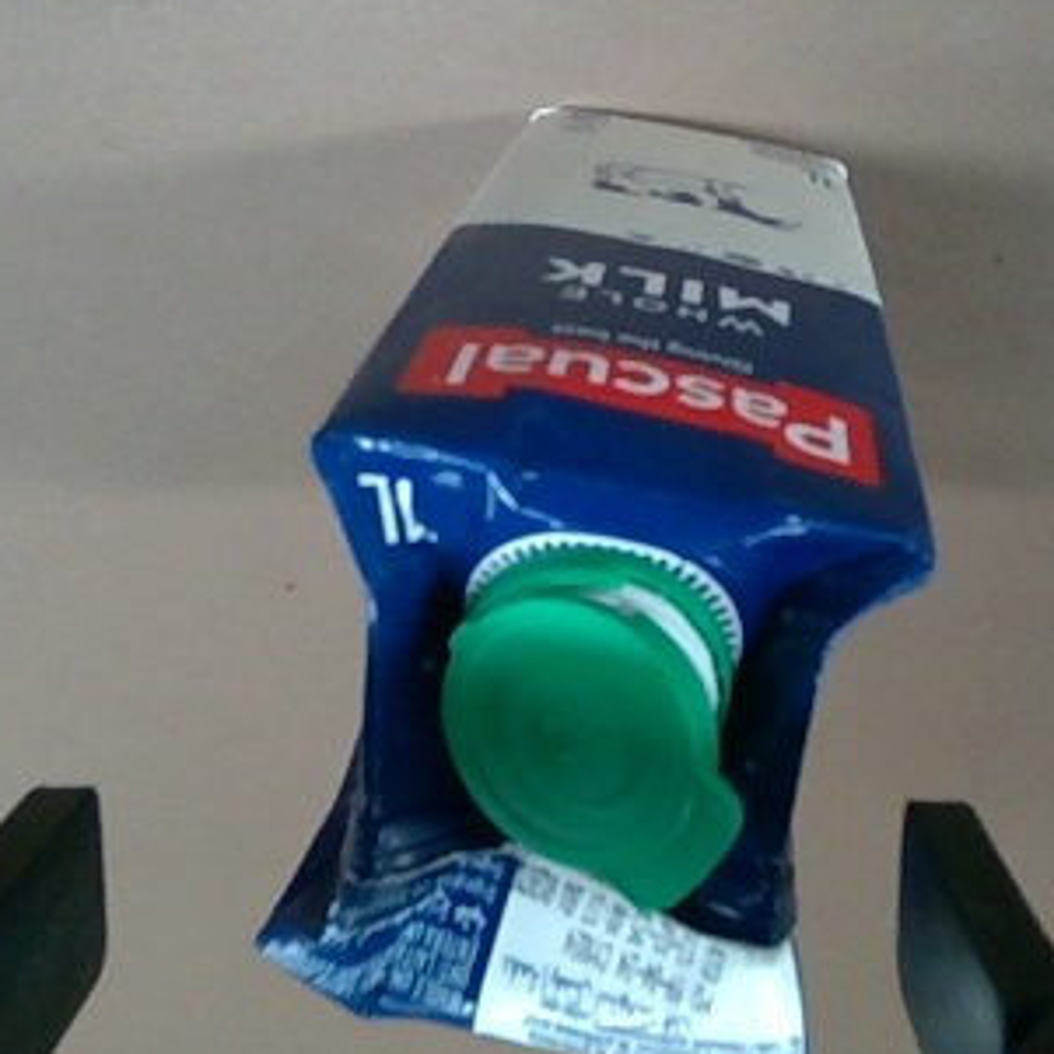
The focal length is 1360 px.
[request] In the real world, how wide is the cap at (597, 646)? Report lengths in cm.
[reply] 3.0
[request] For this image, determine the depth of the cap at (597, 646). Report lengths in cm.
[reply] 13.8
